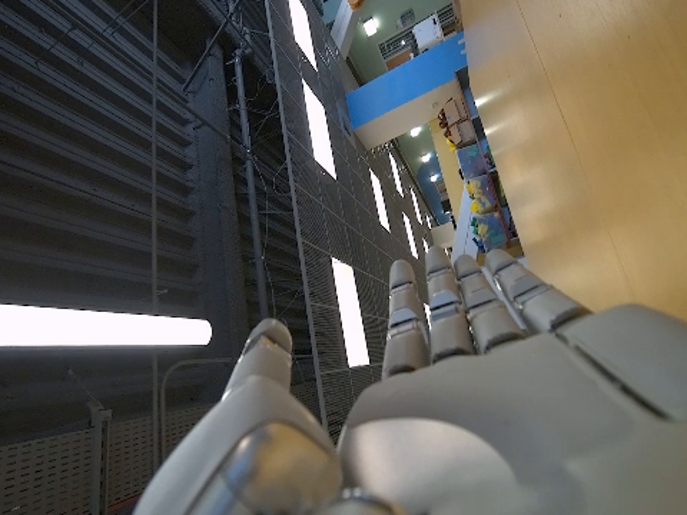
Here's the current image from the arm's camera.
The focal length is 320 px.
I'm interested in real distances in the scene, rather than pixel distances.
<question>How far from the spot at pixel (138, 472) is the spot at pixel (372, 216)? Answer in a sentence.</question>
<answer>The straight-line distance between the spot at pixel (372, 216) and the spot at pixel (138, 472) is 340.7 centimeters.</answer>
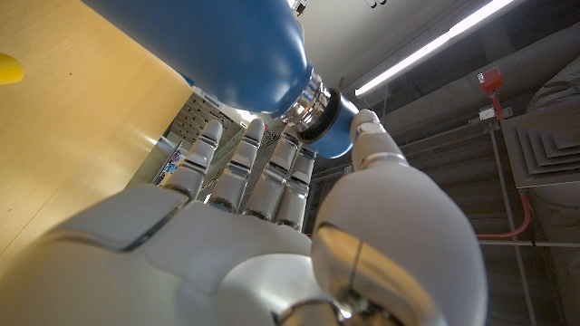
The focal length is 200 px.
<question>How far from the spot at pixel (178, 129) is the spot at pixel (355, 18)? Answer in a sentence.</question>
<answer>The straight-line distance between the spot at pixel (355, 18) and the spot at pixel (178, 129) is 497.4 centimeters.</answer>
